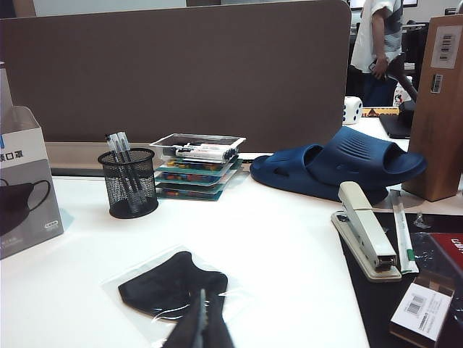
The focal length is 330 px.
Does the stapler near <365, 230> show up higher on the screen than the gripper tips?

Yes.

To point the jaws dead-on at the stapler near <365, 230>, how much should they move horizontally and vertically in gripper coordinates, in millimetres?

Right by 162 mm and down by 188 mm.

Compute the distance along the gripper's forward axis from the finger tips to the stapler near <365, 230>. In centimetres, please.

24.7 cm.

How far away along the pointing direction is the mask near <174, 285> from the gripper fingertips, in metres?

0.199 m.

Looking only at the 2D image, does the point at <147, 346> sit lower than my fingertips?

Yes.

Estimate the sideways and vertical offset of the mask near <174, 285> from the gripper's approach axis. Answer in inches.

Left by 2.6 in and down by 9.2 in.

